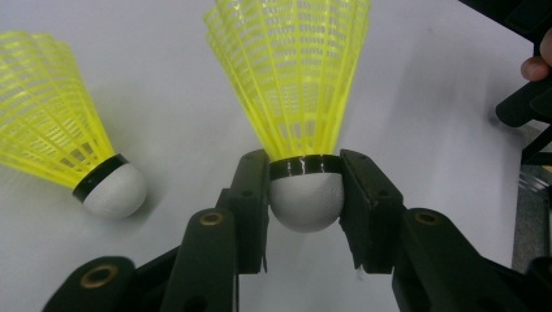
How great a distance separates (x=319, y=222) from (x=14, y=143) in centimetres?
12.1

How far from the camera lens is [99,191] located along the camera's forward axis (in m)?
0.120

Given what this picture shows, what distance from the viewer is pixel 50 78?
0.115 m

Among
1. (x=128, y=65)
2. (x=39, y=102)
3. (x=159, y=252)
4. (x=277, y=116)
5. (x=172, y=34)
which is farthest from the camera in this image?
(x=172, y=34)

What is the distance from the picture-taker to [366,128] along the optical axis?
0.204m

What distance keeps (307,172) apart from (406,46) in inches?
9.19

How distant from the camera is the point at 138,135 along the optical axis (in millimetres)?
162

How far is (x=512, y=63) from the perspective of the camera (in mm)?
286

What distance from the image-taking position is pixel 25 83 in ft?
0.360

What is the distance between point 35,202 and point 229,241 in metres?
0.127

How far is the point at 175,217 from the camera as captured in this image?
146 millimetres

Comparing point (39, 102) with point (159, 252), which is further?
point (159, 252)

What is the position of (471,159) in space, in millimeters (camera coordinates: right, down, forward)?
(149, 2, 214)

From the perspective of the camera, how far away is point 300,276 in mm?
147

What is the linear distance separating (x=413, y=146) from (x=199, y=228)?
184mm

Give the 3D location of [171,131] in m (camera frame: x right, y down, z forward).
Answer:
(-0.062, -0.014, 0.167)

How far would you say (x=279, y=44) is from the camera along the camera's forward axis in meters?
0.075

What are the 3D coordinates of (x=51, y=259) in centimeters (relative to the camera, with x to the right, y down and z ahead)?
(-10.1, 4.6, 12.5)

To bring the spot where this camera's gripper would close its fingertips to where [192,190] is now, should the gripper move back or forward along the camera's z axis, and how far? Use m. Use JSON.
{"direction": "forward", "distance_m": 0.041}

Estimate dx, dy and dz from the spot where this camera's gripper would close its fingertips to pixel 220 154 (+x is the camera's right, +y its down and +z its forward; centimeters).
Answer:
(-4.3, -0.9, 5.5)

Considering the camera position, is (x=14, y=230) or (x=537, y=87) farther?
(x=537, y=87)

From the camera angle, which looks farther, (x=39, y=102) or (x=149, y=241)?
(x=149, y=241)

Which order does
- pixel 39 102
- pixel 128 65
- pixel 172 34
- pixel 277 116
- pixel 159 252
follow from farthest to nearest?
pixel 172 34
pixel 128 65
pixel 159 252
pixel 39 102
pixel 277 116

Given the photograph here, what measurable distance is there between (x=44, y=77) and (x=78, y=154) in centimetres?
3.3

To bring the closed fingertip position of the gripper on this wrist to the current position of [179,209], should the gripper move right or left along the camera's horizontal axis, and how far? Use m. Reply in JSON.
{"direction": "left", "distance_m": 0.061}

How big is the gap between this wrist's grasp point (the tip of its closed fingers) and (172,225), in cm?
7.5

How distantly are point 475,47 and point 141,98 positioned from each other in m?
0.316
